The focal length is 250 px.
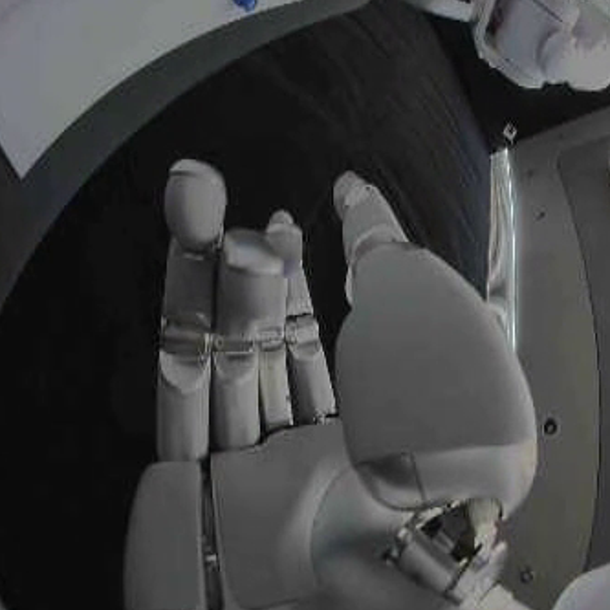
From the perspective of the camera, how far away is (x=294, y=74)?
69.9cm

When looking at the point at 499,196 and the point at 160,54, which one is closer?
the point at 160,54

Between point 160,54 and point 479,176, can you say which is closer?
point 160,54

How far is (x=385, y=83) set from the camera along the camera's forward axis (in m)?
0.996

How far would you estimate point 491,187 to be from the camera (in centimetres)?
178.9

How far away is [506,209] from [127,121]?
93.77 inches

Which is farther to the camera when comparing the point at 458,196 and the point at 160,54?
the point at 458,196

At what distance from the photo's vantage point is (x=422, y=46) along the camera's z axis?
1370 mm

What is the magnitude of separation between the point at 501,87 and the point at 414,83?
4.757 ft

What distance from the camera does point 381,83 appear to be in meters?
0.977

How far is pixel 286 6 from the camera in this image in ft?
0.842

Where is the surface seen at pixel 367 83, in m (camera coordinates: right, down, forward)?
(0.266, -0.808, 0.914)

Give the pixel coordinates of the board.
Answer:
(85,43)

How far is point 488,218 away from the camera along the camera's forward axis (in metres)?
1.620

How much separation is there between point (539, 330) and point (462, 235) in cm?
69.7

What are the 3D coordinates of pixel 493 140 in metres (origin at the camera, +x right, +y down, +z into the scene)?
(2.050, -1.436, 1.938)

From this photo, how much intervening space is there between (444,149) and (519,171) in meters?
1.163

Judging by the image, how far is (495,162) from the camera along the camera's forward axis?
1877mm
